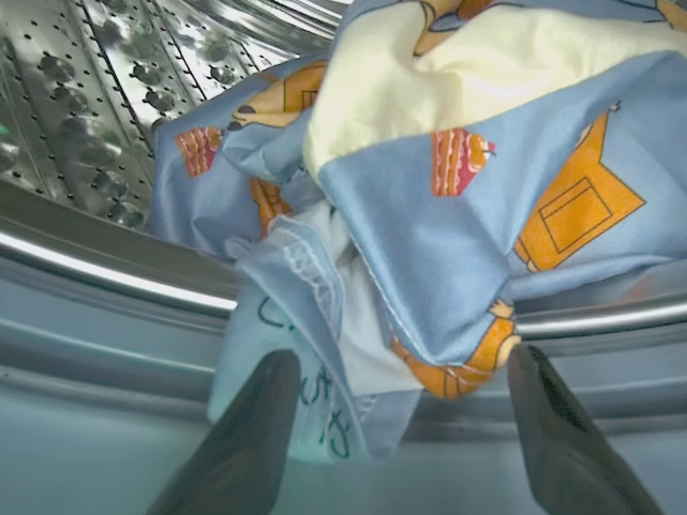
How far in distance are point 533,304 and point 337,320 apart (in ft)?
0.194

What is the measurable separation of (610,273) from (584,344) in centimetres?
2.8

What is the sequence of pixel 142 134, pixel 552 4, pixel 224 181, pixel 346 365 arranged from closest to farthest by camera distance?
pixel 346 365, pixel 552 4, pixel 224 181, pixel 142 134

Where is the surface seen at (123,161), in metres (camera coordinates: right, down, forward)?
(-0.109, -0.048, 0.281)

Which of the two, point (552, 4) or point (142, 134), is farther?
point (142, 134)

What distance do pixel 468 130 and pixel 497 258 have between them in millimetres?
38

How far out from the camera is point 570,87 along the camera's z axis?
14.2 cm

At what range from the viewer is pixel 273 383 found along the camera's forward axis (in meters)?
0.072

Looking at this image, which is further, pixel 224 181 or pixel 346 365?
pixel 224 181

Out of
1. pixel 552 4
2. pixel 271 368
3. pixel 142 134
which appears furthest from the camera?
pixel 142 134

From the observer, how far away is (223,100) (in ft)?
0.821

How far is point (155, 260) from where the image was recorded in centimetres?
15.1

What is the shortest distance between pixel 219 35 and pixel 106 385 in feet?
0.976

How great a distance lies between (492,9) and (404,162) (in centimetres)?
5.4

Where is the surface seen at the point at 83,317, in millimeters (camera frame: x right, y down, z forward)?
(-61, 14, 134)

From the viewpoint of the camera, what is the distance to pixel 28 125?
25.9 centimetres

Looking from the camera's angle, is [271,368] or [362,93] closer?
[271,368]

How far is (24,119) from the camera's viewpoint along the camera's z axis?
259mm

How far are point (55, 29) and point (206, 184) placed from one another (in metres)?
0.145

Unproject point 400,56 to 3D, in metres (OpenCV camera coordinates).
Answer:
(0.015, -0.053, 0.138)

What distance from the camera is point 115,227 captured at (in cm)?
15.8

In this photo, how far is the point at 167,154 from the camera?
22.8cm

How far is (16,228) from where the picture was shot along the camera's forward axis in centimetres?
13.6
